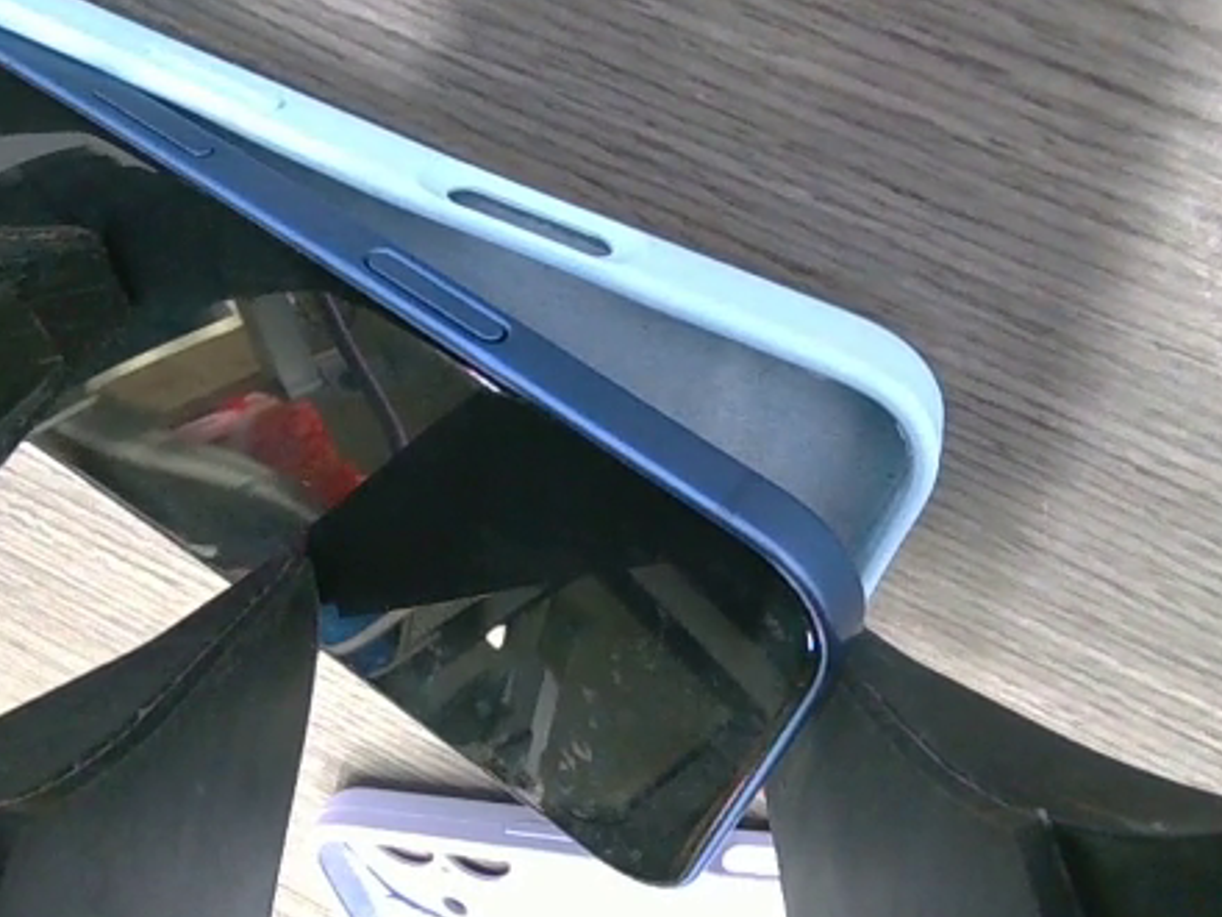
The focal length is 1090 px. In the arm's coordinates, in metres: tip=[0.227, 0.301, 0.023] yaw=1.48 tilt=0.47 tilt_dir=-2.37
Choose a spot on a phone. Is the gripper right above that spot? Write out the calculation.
Phone: pixel (573, 687)
Going straight down, the gripper lands at: (528, 594)
Offset right in the image ≈ 0.014 m
Offset up in the image ≈ 0.005 m (measured in the arm's xy plane; from this camera angle, the point appears below the landing spot)
Image right, in the arm's axes = (cos(yaw), sin(yaw)) = (cos(1.48), sin(1.48)) = (0.091, 0.996)
Image up, in the arm's axes = (-sin(yaw), cos(yaw)) = (-0.996, 0.091)
Move = offset right × image right + offset up × image up = 0.014 × (0.091, 0.996) + 0.005 × (-0.996, 0.091) = (-0.004, 0.014) m
New position = tip + move = (0.227, 0.301) + (-0.004, 0.014) = (0.223, 0.315) m
Distance to move = √((-0.004)² + 0.014²) = 0.015 m
Lined up (within 0.02 m)? 0.015 < 0.02, so yes
